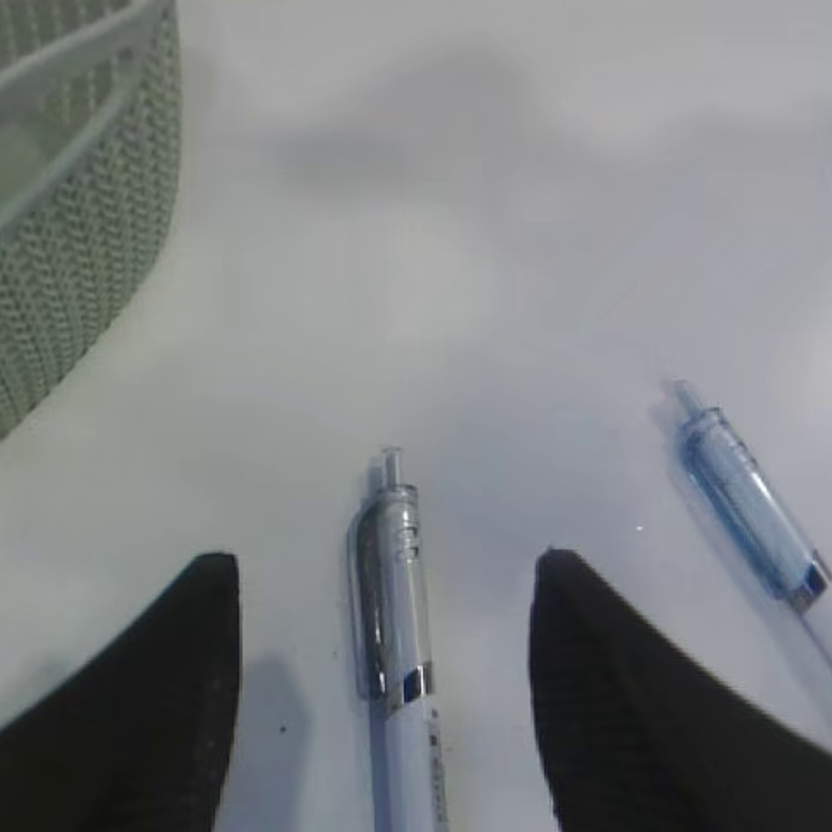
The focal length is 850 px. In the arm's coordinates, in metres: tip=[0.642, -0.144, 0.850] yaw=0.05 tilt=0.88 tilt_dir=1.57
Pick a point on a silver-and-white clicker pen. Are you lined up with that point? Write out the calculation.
Silver-and-white clicker pen: at (396, 657)
Where the gripper would land if lowered straight down: (358, 704)
Error right in the picture ≈ 0.007 m
Error up in the picture ≈ 0.009 m
Picture right, in the arm's axes = (cos(yaw), sin(yaw)) = (cos(0.05), sin(0.05)) = (0.999, 0.050)
Picture up, in the arm's axes = (-sin(yaw), cos(yaw)) = (-0.050, 0.999)
Move = error right · picture right + error up · picture up = 0.007 · (0.999, 0.050) + 0.009 · (-0.050, 0.999) = (0.007, 0.009) m
New position = tip + move = (0.642, -0.144) + (0.007, 0.009) = (0.649, -0.135) m
Distance to move = √(0.007² + 0.009²) = 0.011 m
Lined up (within 0.02 m)? 0.011 < 0.02, so yes
